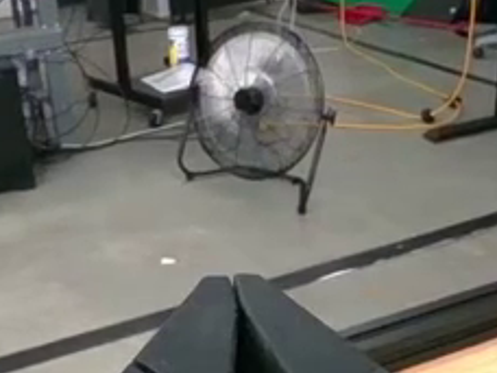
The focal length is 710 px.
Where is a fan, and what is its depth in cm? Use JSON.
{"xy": [258, 112], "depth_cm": 232.2}
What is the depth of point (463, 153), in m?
2.62
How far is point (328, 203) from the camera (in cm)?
233.2
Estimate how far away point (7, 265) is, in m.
2.15
